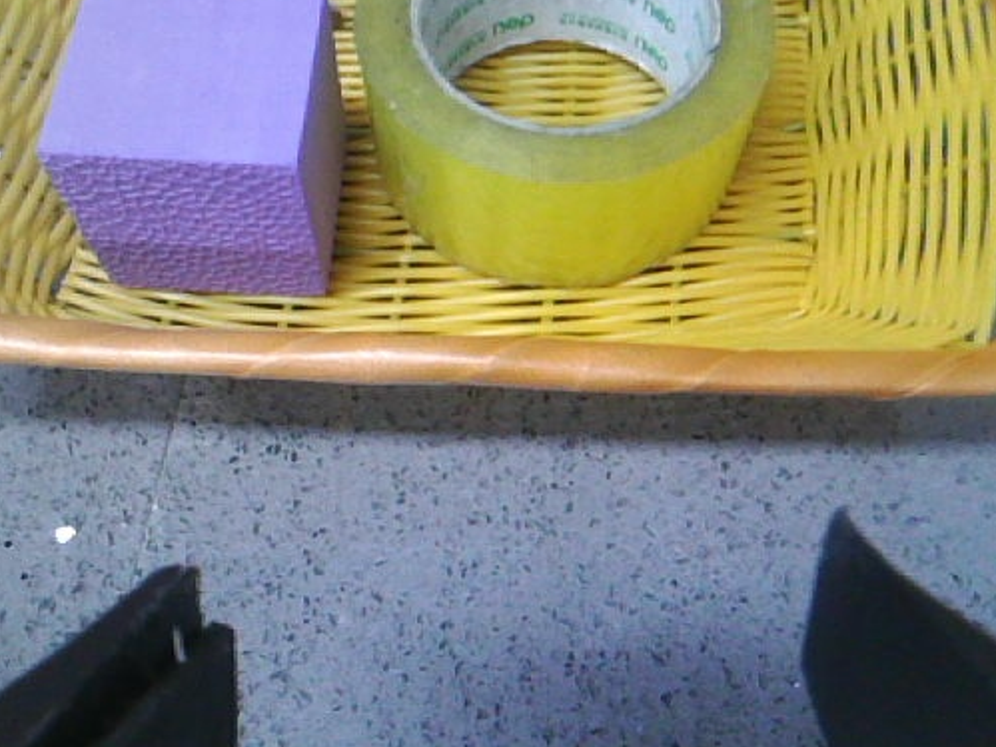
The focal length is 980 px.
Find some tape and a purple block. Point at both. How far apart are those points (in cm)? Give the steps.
Tape: at (523, 202), depth ≈ 24.5 cm
Purple block: at (190, 144), depth ≈ 22.7 cm
Offset in the image plane ≈ 7.8 cm
Depth offset = 24.5 - 22.7 = 1.8 cm
Straight-line distance = √(offset in the image plane² + depth offset²) = √(7.8² + 1.8²) = 8.0 cm
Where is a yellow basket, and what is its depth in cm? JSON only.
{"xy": [843, 274], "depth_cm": 26.7}
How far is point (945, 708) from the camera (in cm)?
8.4
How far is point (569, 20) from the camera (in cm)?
31.4
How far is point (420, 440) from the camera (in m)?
0.268
